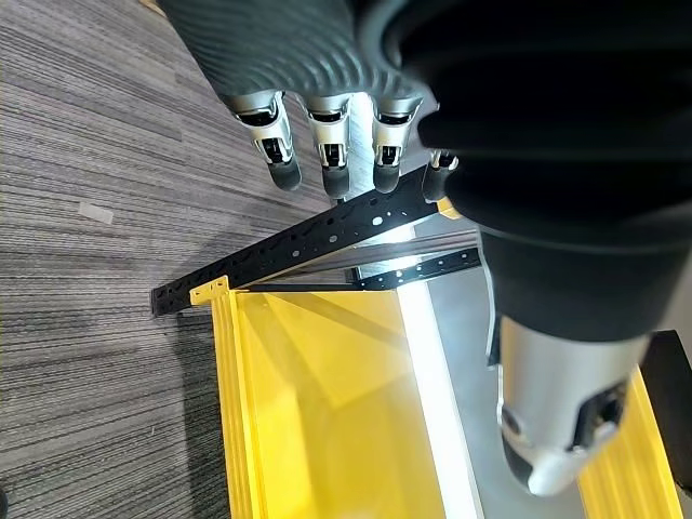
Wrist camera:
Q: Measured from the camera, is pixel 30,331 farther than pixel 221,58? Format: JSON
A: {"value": true}
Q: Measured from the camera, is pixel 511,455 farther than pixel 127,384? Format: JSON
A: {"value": false}
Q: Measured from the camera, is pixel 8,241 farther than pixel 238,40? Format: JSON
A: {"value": true}
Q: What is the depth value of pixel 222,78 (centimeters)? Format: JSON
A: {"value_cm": 8}
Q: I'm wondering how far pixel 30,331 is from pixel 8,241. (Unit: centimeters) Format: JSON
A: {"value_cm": 12}
